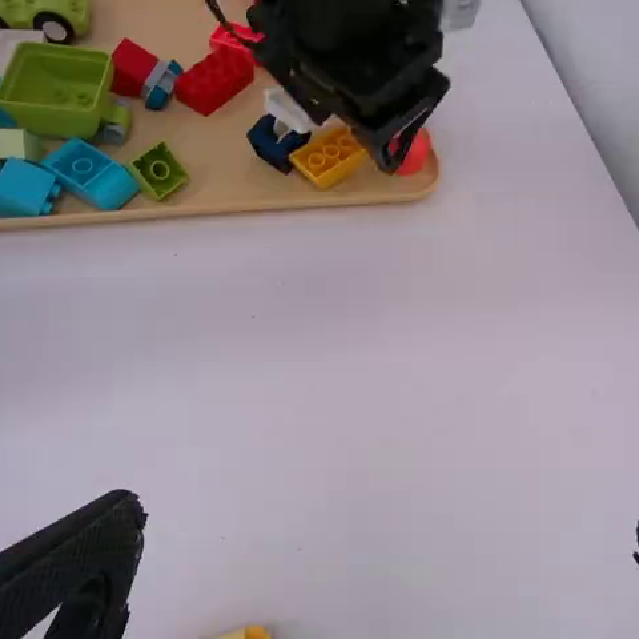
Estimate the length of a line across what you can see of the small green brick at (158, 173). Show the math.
Real size ≈ 3.4 cm
Edge pixels: (144, 153), (172, 194)
Apparent size = √((172 − 144)² + (194 − 153)²) = 50 px
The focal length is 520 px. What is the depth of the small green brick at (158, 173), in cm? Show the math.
Depth = focal length × real size ÷ apparent size = 520 × 3.4 ÷ 50 = 35.4 cm
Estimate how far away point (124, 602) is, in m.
0.090
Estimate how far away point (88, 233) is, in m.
0.374
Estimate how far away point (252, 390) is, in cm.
34.5
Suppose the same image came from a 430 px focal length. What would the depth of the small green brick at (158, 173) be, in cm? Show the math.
Depth = focal length × real size ÷ apparent size = 430 × 3.4 ÷ 50 = 29.2 cm
